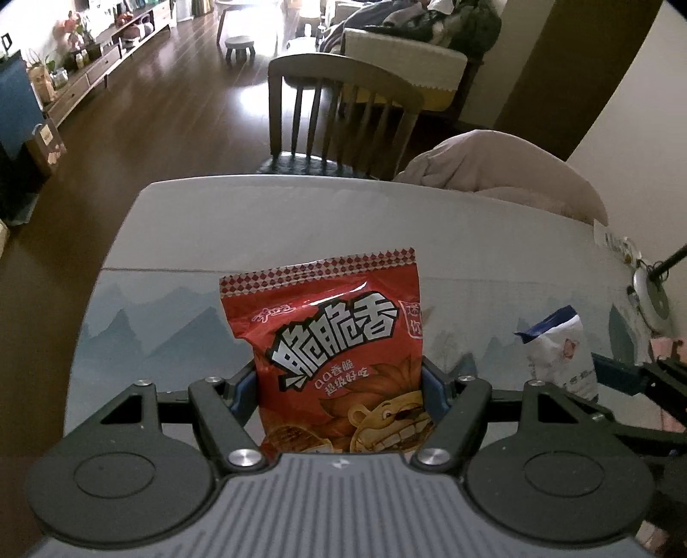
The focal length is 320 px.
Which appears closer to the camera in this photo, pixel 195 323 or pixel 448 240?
pixel 195 323

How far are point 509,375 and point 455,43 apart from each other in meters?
1.85

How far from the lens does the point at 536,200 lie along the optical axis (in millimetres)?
654

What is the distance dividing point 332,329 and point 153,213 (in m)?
0.45

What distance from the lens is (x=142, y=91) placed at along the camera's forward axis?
1.86m

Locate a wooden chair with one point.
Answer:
(339, 116)

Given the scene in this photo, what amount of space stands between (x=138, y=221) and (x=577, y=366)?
0.57 metres

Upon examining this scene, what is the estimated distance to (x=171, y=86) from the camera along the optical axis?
191.1cm

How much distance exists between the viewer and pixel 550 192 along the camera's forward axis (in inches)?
25.43

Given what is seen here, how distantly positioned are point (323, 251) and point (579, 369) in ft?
1.17

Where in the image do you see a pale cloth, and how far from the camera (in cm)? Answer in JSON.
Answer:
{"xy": [301, 223], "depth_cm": 46.9}

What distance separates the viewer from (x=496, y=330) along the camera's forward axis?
431 millimetres

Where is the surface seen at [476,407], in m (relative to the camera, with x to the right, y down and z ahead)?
(0.038, 0.034, 0.079)

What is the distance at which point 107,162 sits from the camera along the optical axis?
146.4 cm

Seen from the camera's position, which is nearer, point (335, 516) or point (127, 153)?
point (335, 516)

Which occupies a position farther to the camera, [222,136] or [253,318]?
[222,136]

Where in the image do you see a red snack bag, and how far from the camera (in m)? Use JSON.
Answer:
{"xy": [339, 344], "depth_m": 0.130}

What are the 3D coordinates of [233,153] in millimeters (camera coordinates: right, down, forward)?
(-574, -717, 1585)

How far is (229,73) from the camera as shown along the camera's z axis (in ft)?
6.76

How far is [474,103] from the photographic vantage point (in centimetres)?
174.9
